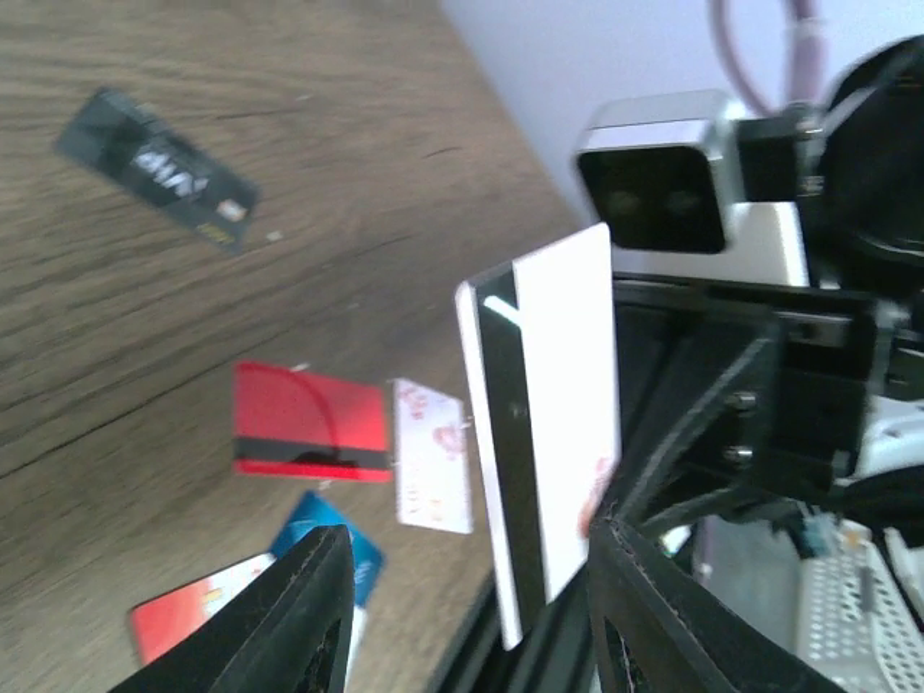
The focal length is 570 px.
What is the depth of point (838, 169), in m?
0.208
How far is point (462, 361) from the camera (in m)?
0.392
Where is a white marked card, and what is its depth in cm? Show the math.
Position in the image: (430, 455)
Opposite edges: (427, 387), (435, 528)
Span in pixels = sqrt((435 - 427)^2 + (528 - 387)^2) = 141 px
Real span: about 8.6 cm
Depth = focal length * real span / span in pixels = 570 * 8.6 / 141 = 34.8 cm
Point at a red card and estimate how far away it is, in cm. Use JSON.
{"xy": [311, 422], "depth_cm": 27.9}
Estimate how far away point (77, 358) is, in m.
0.211
